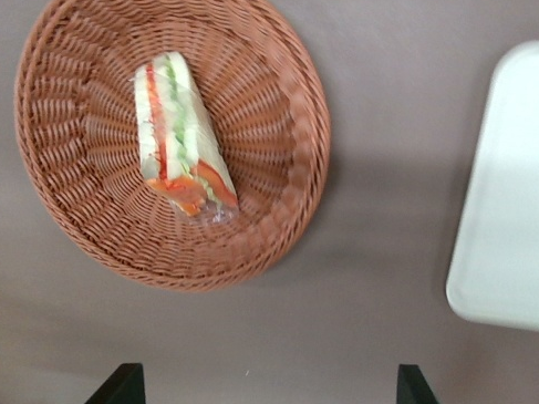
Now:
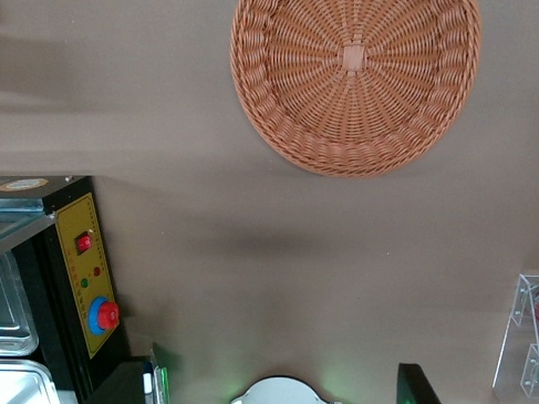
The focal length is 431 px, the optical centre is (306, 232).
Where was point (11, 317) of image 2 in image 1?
out of view
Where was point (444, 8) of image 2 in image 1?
[292, 89]
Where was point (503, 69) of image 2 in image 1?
[379, 167]
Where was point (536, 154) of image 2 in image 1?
[427, 275]
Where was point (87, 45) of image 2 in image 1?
out of view
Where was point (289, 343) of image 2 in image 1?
out of view
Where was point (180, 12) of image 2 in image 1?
out of view
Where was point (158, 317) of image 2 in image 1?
out of view
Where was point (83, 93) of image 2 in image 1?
out of view
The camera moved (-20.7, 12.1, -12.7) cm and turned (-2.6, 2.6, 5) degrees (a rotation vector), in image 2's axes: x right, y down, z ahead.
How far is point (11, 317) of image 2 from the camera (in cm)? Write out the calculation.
Same point in image 1: out of view, so can't triangulate
Depth ≈ 63.1 cm
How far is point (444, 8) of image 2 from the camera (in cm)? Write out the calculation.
Same point in image 1: (292, 89)
Lens distortion: small
With the camera's turn undone = (292, 89) rotated by (2.6, -2.6, -5) degrees = (258, 69)
Shift in x = 258 − 444 = -186 px
Pixels from centre = 258 − 306 = -48 px
Depth = (focal length × move right − pixels from centre × move ahead) / shift = (431 × (-20.7) − (-48) × (-12.7)) / (-186) = (-8921.7 − 609.6) / (-186) = -9531.3 / (-186) = 51.2 cm
